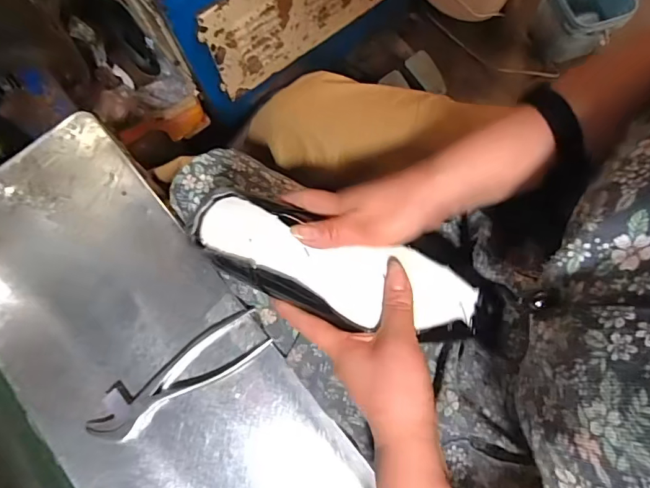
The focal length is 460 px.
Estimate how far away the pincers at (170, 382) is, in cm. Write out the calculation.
Endpoints: (85, 426), (254, 315)
Physical size ≈ 20.1 cm
Apparent size = √((254 − 85)² + (426 − 315)²) = 202 px
Depth = focal length × physical size / apparent size = 460 × 20.1 / 202 = 45.8 cm
